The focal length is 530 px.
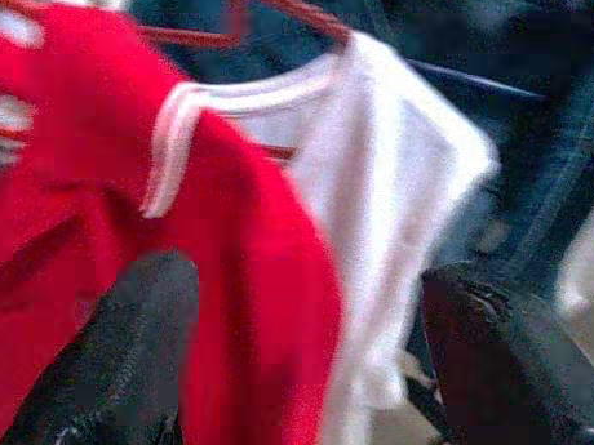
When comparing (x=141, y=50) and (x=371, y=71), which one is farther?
(x=371, y=71)

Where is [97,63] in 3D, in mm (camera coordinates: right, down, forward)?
(-69, -55, 180)

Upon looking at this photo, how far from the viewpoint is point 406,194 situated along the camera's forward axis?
28.6 centimetres

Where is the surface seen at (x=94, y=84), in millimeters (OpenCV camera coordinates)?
(-71, -48, 181)

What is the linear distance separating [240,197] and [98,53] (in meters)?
0.071

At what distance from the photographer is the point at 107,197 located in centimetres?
20.7

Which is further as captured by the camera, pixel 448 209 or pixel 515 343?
pixel 448 209

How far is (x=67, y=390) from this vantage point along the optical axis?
0.061 m

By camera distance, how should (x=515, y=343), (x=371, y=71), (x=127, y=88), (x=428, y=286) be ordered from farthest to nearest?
(x=371, y=71)
(x=127, y=88)
(x=428, y=286)
(x=515, y=343)

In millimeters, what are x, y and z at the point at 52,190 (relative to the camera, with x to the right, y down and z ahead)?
(-98, -13, 205)

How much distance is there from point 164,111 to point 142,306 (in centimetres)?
11.2

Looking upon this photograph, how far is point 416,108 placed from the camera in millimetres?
268

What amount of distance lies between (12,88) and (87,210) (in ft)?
0.184

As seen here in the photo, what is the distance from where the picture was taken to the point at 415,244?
0.288 metres

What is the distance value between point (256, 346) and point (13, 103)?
0.147 metres

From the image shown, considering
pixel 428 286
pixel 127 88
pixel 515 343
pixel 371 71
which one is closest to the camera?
pixel 515 343

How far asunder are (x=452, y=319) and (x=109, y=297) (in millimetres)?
56

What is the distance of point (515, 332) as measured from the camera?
0.073m

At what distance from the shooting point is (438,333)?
3.75 inches

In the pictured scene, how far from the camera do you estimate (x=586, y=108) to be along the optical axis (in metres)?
0.325

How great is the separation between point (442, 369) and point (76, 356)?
60 millimetres

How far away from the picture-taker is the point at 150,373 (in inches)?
2.72
